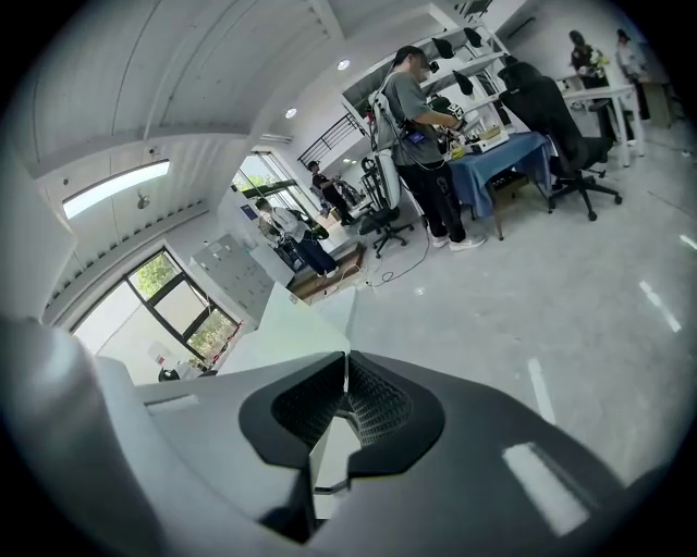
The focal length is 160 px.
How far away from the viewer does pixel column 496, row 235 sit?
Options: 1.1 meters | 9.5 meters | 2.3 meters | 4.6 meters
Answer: 1.1 meters
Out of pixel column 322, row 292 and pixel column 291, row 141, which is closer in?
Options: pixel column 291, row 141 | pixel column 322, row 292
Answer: pixel column 322, row 292
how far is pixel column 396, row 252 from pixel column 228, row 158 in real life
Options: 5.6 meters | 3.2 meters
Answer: 3.2 meters
